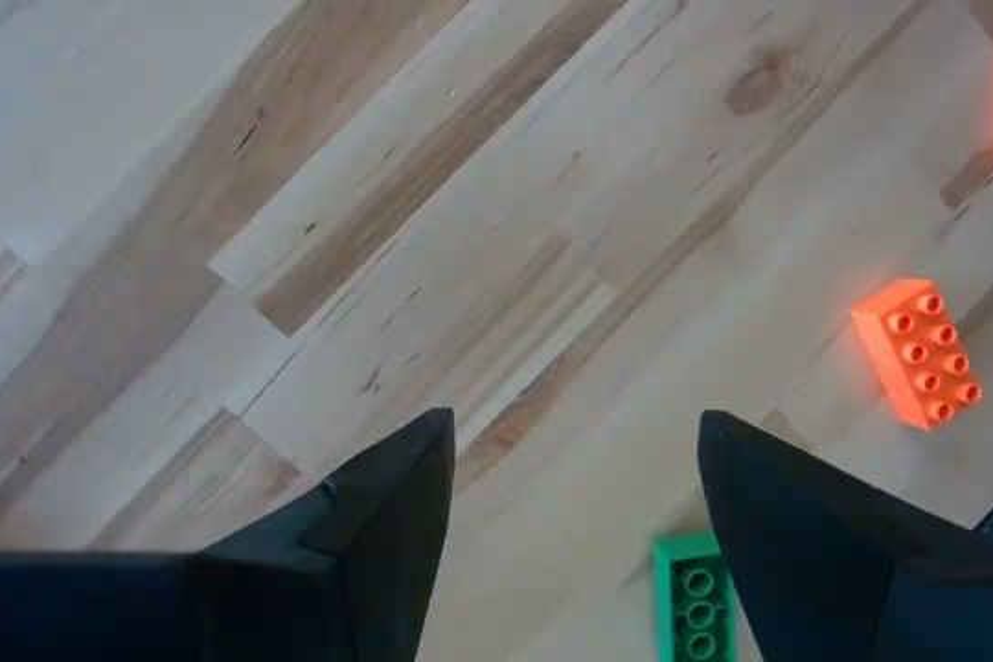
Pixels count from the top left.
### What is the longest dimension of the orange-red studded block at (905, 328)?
2.6 in

